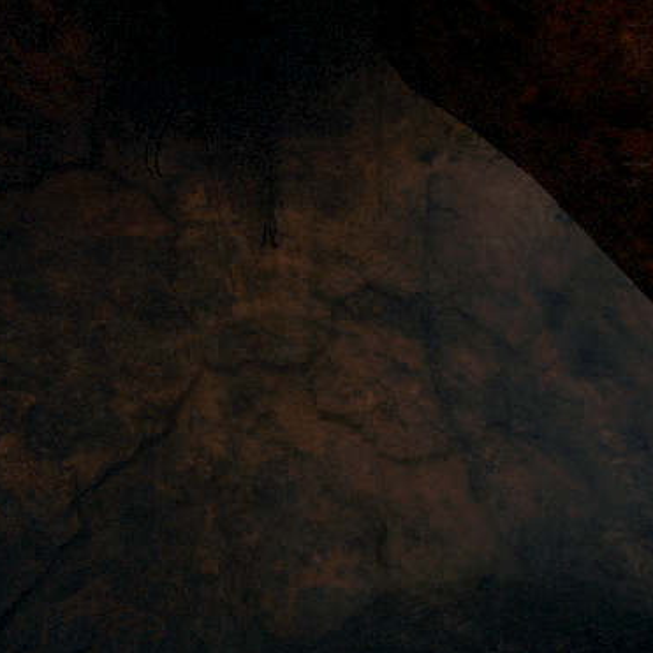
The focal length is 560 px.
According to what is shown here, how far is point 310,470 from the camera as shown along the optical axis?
6.21 metres

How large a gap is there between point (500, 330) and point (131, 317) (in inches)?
190

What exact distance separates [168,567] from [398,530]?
2339 mm

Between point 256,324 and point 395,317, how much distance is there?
1.76 meters

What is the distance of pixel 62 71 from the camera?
3.40 metres

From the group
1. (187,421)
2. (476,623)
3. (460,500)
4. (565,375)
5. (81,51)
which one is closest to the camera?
(81,51)

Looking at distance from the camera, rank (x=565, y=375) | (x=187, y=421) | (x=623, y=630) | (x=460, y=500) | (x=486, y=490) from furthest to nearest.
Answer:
1. (x=565, y=375)
2. (x=486, y=490)
3. (x=460, y=500)
4. (x=187, y=421)
5. (x=623, y=630)

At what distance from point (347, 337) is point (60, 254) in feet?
10.3

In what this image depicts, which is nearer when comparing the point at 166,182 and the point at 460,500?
the point at 166,182

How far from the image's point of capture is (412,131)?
18.8 ft

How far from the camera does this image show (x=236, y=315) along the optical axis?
20.0 feet

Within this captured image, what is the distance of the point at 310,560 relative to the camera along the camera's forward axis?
587 centimetres

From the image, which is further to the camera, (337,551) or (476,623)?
(337,551)

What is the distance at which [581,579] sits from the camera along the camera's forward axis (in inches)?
240

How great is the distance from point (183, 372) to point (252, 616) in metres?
2.19

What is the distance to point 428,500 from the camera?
21.1ft

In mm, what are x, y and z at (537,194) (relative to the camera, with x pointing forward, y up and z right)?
(7918, 1921, 3018)

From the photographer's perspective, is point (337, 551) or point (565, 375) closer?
point (337, 551)

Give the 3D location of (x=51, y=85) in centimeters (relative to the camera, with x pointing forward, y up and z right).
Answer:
(352, 161, -184)

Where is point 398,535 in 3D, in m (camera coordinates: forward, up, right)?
(6.14, -2.06, 0.72)

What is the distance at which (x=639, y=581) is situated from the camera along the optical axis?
5.79 metres

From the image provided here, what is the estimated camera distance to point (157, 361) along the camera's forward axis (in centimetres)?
555

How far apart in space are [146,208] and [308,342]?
7.49 ft
